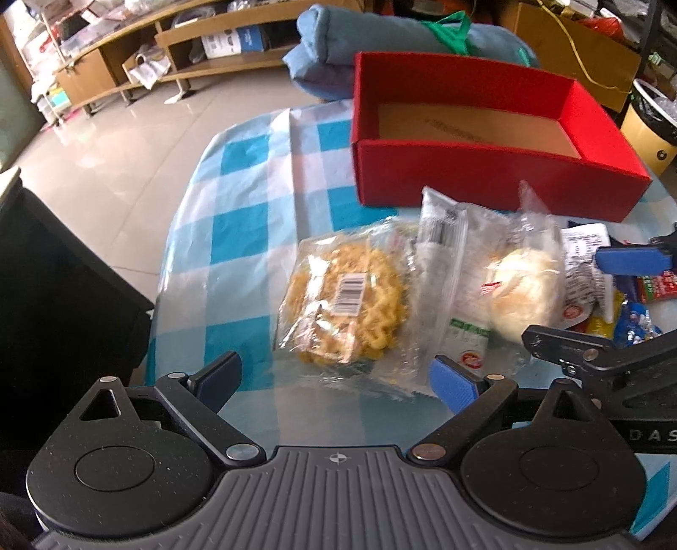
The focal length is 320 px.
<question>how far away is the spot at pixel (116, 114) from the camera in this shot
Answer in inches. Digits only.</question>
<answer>40.9</answer>
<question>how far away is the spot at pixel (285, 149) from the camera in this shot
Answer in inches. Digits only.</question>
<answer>12.0</answer>
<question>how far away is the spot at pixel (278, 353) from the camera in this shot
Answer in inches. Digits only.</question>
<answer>8.5</answer>
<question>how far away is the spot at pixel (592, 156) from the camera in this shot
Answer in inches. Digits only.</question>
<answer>10.0</answer>
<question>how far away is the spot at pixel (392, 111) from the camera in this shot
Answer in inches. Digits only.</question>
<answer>12.7</answer>
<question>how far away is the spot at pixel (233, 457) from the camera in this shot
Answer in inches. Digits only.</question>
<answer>2.3</answer>
